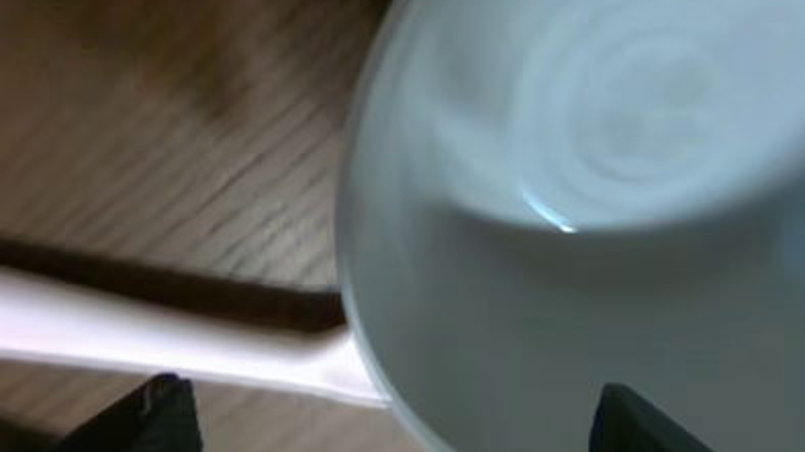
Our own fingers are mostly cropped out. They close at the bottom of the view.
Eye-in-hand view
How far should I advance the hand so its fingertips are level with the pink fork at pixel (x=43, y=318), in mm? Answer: Roughly 44 millimetres
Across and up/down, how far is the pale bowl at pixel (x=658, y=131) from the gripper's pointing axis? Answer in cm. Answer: 5.3 centimetres right / 2.8 centimetres up
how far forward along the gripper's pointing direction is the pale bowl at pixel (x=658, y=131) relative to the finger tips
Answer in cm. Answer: Roughly 5.2 centimetres
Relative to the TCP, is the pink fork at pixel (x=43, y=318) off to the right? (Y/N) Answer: N
